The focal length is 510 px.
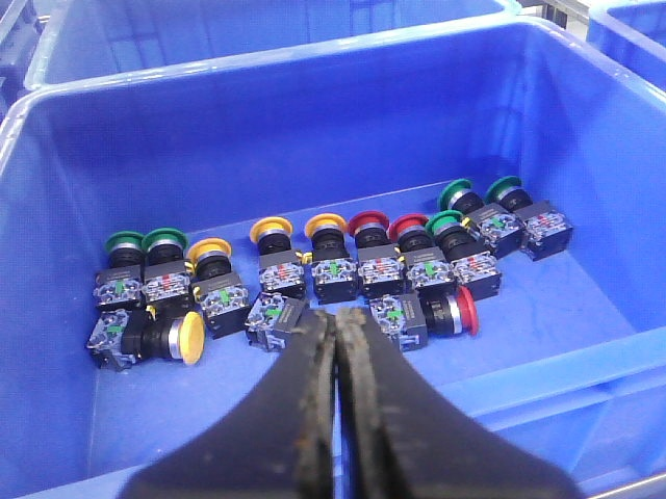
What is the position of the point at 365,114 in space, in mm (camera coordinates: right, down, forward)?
(29, -101, 460)

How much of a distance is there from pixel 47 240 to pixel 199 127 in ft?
0.476

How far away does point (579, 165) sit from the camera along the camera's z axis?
413 millimetres

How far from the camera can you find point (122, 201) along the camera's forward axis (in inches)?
17.72

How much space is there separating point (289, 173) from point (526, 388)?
327 mm

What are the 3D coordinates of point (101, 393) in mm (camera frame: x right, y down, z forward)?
(-167, 120, 369)

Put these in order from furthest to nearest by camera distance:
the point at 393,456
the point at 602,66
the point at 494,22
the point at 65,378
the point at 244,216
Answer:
1. the point at 244,216
2. the point at 494,22
3. the point at 602,66
4. the point at 65,378
5. the point at 393,456

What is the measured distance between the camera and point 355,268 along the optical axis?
420 mm

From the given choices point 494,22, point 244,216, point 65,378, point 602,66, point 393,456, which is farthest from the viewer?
point 244,216

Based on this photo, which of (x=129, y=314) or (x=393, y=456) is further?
(x=129, y=314)

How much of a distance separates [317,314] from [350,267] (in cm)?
30.4

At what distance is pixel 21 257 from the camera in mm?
312

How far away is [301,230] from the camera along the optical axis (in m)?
0.489

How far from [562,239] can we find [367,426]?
16.21 inches

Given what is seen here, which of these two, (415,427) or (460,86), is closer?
(415,427)

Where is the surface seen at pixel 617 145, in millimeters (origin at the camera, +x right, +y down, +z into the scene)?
(202, -58, 366)

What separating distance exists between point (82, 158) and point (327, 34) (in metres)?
0.409

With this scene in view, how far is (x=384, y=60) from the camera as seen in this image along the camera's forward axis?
1.416ft

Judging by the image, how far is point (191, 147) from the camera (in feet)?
1.429

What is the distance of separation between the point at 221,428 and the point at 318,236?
37.6 cm

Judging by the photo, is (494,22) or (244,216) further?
(244,216)

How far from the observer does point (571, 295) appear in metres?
0.414

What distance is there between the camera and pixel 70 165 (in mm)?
409
